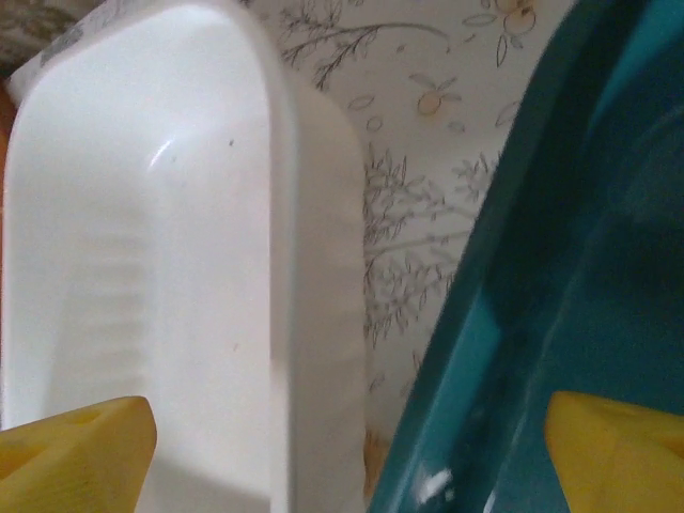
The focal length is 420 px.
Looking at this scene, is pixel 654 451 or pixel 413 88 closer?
pixel 654 451

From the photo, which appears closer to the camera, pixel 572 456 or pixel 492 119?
pixel 572 456

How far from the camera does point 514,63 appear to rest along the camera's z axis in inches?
5.25

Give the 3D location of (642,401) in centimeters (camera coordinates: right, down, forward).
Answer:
(8.1, 4.0, 11.3)

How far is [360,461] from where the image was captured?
157 mm

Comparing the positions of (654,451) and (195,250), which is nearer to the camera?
(654,451)

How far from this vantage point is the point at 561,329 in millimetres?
124

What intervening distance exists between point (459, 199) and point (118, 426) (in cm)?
11.6

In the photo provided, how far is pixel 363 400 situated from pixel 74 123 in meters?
0.182

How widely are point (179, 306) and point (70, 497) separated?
157 mm

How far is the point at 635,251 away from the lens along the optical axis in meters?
0.114

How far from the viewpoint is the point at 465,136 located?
0.465 ft

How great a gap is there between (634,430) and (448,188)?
0.092 m

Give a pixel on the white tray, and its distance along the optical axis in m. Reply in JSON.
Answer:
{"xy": [139, 268], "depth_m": 0.235}

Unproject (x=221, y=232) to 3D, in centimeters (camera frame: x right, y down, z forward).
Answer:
(-5.9, -1.1, 20.0)

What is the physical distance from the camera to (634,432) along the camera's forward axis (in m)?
0.070

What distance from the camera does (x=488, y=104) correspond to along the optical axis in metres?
0.137

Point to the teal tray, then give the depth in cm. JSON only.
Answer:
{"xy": [555, 320], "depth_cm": 12.4}

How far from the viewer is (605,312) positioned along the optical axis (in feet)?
0.386
